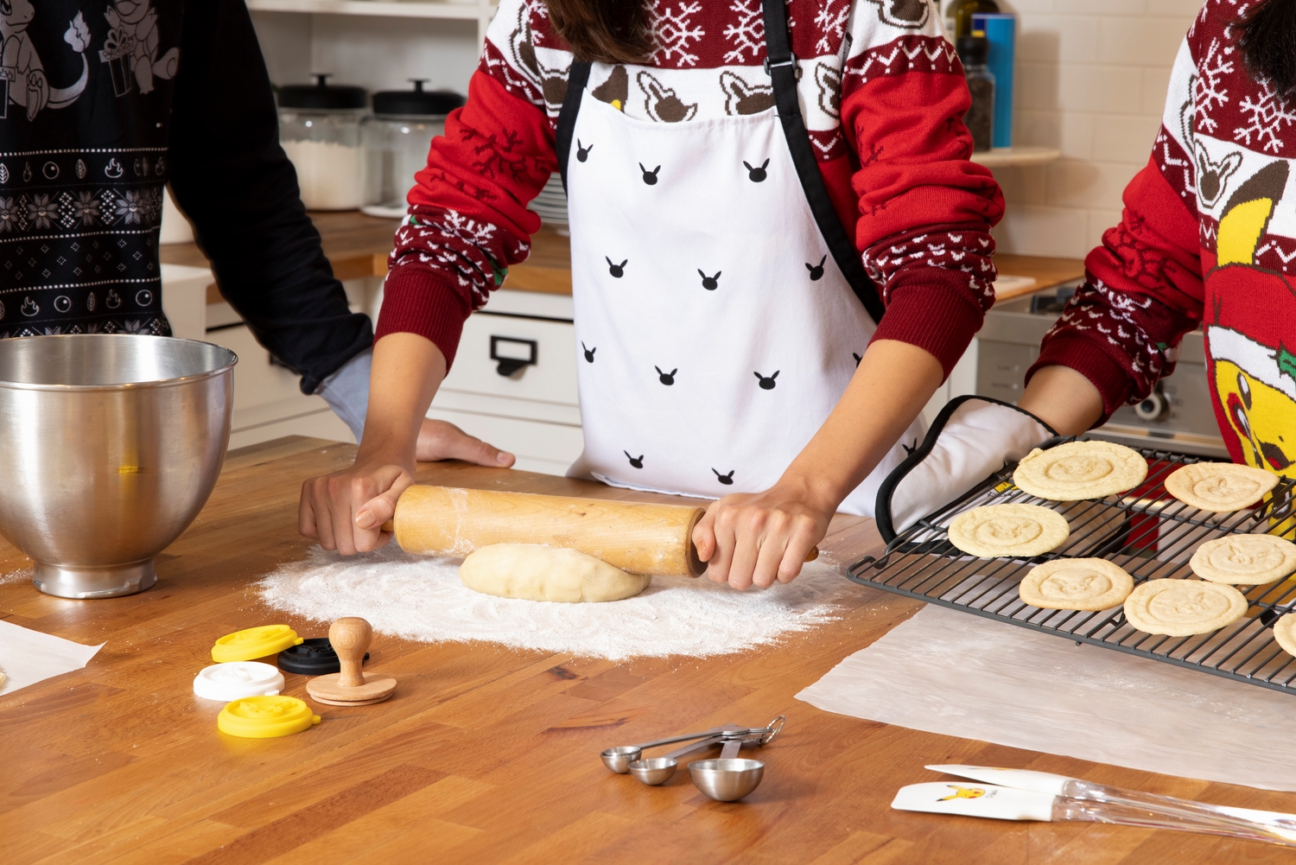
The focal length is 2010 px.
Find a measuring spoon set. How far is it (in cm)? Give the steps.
Location: (702, 772)
Edges: (603, 764), (782, 729)
Size in the image = √((782 − 603)² + (764 − 729)²) = 182 px
Physical size ≈ 12.7 cm
Distance = focal length × physical size / size in the image = 2010 × 12.7 / 182 = 140.3 cm
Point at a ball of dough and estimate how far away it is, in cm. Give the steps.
Location: (547, 575)
Edges: (459, 566), (651, 581)
Size in the image = √((651 − 459)² + (581 − 566)²) = 193 px
Physical size ≈ 16.7 cm
Distance = focal length × physical size / size in the image = 2010 × 16.7 / 193 = 173.9 cm
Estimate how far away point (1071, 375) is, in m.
2.01
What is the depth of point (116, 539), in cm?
168.7
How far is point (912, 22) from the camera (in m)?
1.91
